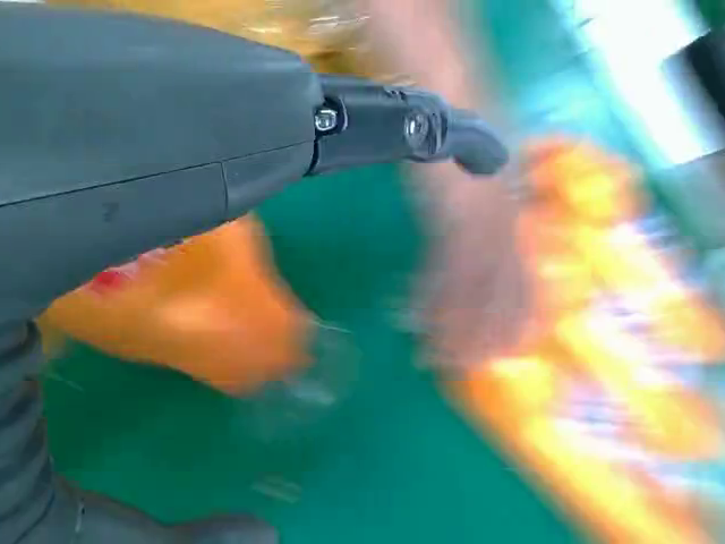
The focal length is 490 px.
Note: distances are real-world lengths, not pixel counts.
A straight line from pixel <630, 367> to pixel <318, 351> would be 0.259 m long.
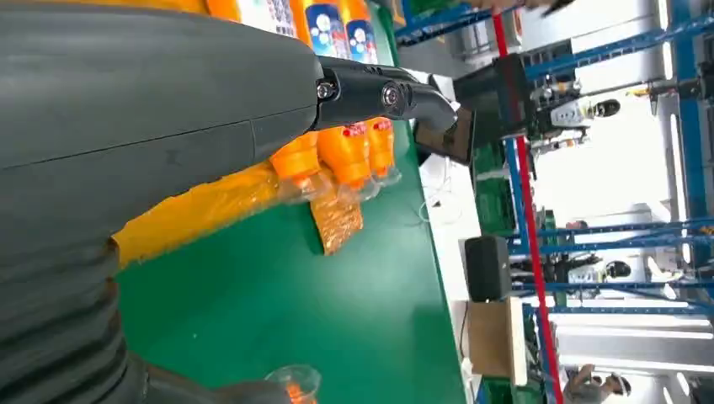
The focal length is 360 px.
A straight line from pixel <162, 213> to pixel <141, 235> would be 0.025 m long.
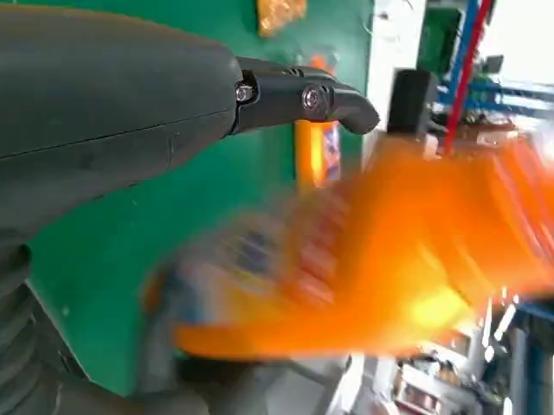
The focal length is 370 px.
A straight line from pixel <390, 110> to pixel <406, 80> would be 0.098 m long.
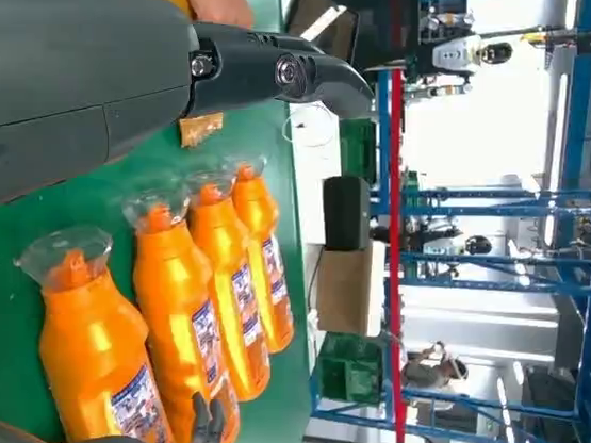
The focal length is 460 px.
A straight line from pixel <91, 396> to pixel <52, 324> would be 0.061 m long.
